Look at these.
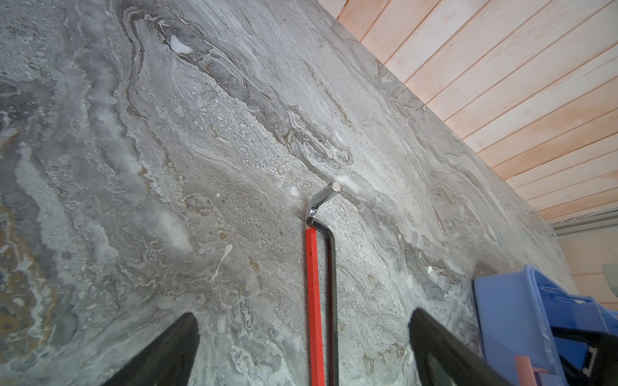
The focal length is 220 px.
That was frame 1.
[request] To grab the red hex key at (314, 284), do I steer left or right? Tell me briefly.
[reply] Right, as far as I can tell.
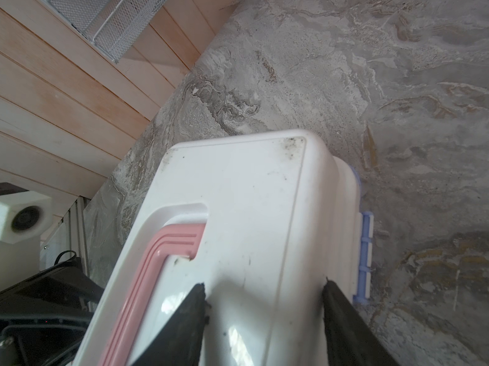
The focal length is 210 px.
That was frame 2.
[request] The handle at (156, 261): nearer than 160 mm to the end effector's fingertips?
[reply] yes
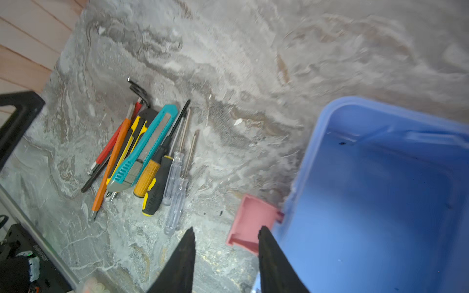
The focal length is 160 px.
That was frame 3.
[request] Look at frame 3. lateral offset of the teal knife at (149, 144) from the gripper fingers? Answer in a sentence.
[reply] It's 116 mm to the left.
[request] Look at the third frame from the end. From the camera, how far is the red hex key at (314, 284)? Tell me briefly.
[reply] 192 mm from the camera.
